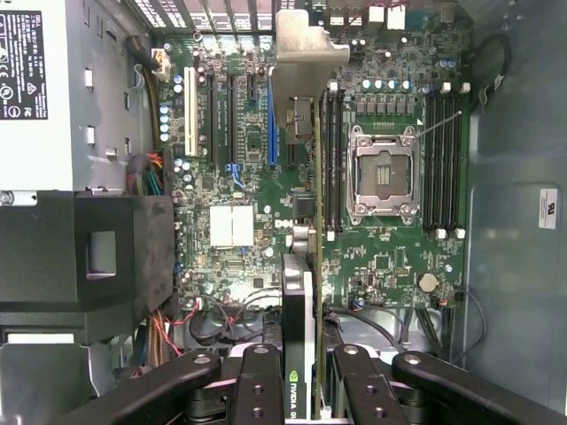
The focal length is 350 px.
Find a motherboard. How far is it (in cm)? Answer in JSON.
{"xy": [394, 108], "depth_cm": 35.9}
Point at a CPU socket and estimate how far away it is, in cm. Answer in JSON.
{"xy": [383, 170], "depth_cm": 36.3}
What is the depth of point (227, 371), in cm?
10.2
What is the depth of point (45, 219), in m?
0.215
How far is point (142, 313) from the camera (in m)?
0.270
